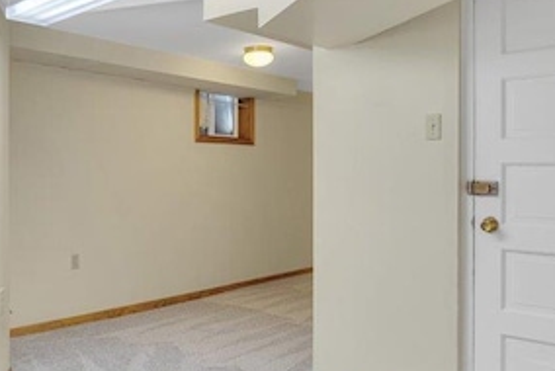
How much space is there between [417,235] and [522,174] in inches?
21.0

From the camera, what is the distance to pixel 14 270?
354cm

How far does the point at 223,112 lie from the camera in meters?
5.56

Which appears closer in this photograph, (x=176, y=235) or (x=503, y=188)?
(x=503, y=188)

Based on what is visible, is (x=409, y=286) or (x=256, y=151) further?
(x=256, y=151)

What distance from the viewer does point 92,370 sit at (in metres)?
3.07

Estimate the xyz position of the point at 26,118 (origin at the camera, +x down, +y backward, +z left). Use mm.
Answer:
(-499, -3570, 1864)

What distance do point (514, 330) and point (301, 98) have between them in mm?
4245

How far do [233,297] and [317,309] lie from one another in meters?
2.24

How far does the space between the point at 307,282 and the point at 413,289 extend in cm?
333

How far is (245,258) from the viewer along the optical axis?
18.7 feet

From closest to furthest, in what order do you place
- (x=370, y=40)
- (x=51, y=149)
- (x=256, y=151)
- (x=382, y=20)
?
(x=382, y=20) < (x=370, y=40) < (x=51, y=149) < (x=256, y=151)

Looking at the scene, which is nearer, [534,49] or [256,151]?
[534,49]

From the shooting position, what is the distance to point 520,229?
2.58 m

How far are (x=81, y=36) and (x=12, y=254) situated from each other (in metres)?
1.65

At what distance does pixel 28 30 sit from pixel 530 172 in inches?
116

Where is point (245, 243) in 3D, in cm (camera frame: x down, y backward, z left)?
(61, -572, 40)

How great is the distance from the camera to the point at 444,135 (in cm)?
269

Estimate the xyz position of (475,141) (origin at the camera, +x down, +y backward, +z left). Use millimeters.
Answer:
(-217, -2665, -890)

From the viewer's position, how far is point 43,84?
366 centimetres

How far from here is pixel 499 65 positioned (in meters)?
2.60

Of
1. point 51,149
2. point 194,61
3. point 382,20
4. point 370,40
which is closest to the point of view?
point 382,20

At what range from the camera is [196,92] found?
16.5ft
